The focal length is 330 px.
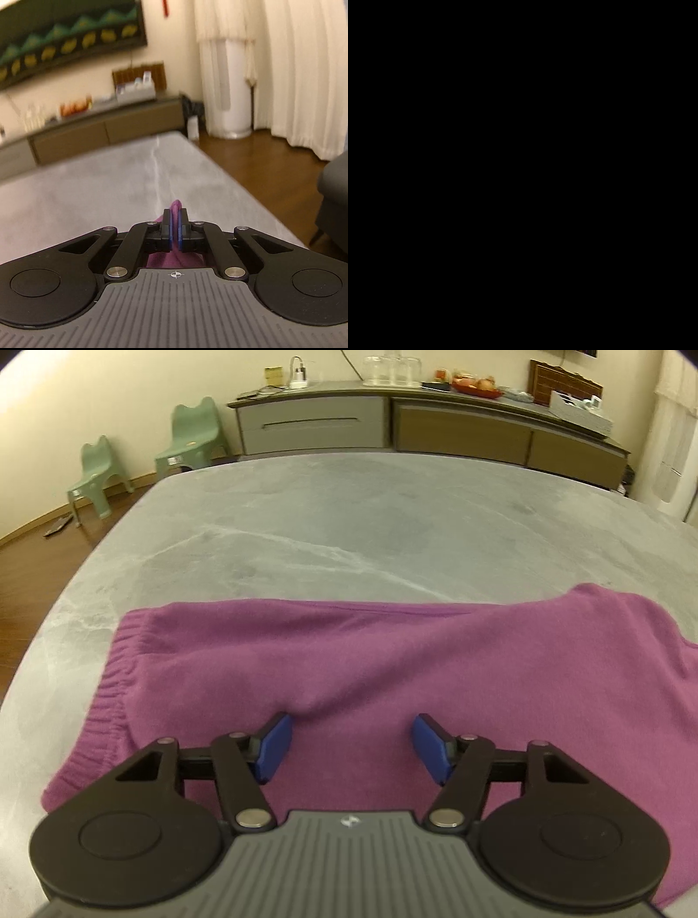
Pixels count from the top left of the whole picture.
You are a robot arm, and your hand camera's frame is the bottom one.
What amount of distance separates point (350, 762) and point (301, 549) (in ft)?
0.635

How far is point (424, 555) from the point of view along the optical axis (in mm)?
266

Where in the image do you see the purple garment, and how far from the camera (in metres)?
[392,664], 0.174 metres

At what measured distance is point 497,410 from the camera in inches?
37.08

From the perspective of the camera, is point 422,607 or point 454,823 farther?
point 422,607

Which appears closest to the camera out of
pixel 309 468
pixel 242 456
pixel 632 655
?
pixel 632 655

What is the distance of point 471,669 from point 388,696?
0.050 meters

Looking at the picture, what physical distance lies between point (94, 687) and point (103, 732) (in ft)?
0.307

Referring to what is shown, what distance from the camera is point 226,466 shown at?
43.1 cm

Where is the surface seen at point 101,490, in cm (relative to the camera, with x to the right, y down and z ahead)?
(-144.5, -94.3, 133.7)

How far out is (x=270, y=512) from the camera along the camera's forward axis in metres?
0.321

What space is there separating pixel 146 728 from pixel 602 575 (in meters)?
0.388

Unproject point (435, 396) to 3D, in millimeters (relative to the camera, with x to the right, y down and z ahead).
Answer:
(325, -972, 945)

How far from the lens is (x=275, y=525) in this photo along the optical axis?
0.999 ft

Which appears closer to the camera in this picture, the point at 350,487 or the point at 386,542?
the point at 386,542

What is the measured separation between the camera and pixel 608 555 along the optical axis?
27.7 cm

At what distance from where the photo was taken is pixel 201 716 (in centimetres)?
14.6

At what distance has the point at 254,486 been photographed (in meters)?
0.369
